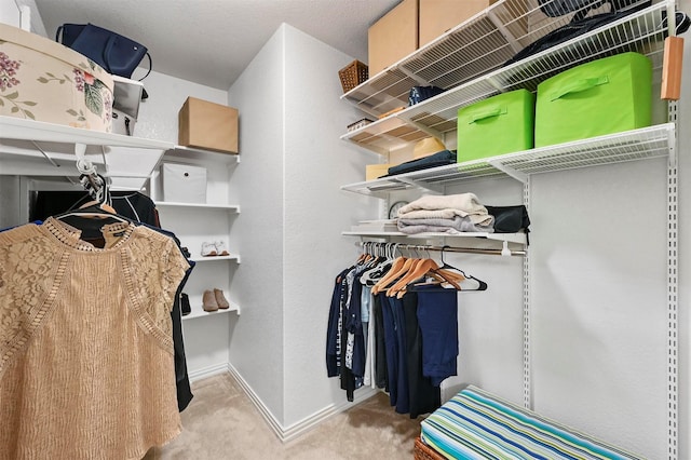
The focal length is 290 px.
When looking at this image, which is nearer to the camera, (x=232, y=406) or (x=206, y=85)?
(x=232, y=406)

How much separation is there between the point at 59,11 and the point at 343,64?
1598 mm

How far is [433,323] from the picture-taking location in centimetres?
139

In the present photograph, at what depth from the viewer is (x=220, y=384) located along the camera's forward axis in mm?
2334

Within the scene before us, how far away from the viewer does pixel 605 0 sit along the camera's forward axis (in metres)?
0.98

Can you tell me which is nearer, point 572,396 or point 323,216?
point 572,396

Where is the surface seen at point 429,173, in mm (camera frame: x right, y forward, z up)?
(414, 1437, 280)

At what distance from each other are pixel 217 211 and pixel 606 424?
273cm

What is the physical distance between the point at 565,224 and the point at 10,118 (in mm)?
1850

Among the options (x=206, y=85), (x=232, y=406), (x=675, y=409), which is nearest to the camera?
(x=675, y=409)

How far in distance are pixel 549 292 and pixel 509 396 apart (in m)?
0.61

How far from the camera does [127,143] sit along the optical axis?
0.81 meters

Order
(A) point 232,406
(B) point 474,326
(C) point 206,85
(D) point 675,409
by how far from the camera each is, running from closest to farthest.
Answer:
(D) point 675,409, (B) point 474,326, (A) point 232,406, (C) point 206,85

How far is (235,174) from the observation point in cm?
239

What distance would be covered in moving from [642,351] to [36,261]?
6.78 ft

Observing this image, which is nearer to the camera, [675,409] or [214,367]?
[675,409]

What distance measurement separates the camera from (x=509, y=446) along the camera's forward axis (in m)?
1.13

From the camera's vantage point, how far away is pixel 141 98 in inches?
65.1

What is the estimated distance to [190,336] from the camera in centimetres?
240

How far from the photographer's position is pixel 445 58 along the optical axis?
1.43m

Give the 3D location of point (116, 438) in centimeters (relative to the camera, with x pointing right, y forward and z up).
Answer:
(-72, 91, -66)

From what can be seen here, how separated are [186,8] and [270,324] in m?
1.89

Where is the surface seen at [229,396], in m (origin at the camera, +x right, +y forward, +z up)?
(-0.86, 2.16, -1.24)
